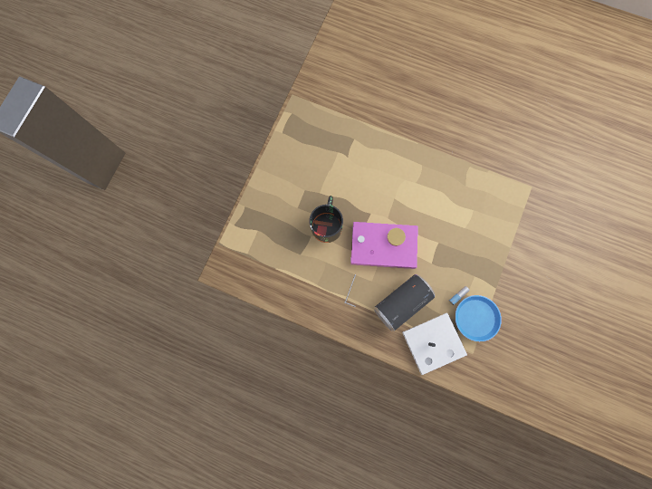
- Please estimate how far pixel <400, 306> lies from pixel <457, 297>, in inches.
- 5.8 inches
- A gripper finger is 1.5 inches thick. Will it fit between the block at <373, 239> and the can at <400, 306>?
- no
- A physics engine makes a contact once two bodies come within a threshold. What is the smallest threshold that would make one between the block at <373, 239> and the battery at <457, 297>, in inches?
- 4.0 inches
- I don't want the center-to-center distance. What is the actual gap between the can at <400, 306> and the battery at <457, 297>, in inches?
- 1.7 inches
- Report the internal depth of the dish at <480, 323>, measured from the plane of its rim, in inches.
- 0.5 inches
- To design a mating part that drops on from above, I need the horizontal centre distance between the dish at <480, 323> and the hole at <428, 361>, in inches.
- 5.7 inches
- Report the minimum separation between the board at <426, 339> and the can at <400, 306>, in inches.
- 0.7 inches
